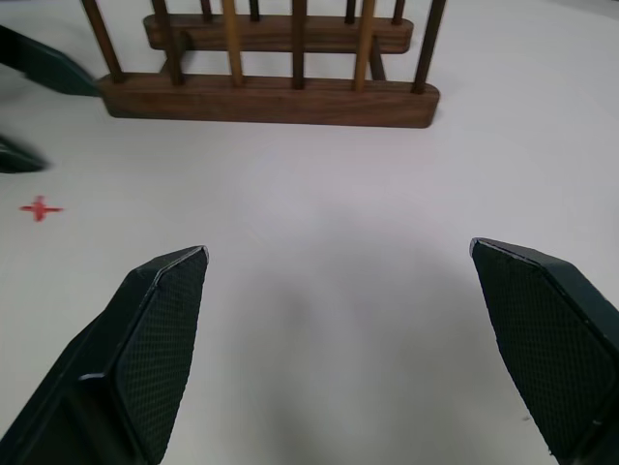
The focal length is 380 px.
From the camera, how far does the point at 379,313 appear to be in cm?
15.5

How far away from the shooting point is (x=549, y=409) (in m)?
0.071

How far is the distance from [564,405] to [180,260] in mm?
79

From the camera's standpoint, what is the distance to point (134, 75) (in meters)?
0.244

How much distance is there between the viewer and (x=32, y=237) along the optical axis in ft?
0.606

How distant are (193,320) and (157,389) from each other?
2.3 cm

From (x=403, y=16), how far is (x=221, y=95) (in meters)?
0.229

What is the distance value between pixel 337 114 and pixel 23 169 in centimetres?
18.5

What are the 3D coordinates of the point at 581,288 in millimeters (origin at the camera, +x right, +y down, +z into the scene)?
(51, 10, 69)

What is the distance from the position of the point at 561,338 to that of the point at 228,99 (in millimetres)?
217

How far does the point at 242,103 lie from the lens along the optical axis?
23.7cm

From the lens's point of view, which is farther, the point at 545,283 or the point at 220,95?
the point at 220,95

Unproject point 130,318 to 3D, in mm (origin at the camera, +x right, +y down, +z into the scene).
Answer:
(-29, 15, 64)

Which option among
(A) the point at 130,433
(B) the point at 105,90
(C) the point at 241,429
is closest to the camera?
(A) the point at 130,433

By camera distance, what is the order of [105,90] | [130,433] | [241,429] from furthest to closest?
[105,90], [241,429], [130,433]

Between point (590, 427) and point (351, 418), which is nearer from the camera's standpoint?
point (590, 427)

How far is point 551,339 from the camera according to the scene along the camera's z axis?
0.070 metres

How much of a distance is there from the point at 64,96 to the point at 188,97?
0.103 m

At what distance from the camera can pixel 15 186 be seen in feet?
0.682

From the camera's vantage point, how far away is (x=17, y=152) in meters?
0.208

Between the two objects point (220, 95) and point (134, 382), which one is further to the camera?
point (220, 95)

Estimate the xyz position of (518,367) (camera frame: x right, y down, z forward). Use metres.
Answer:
(0.046, 0.029, 0.081)

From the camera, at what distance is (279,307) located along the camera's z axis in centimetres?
15.7
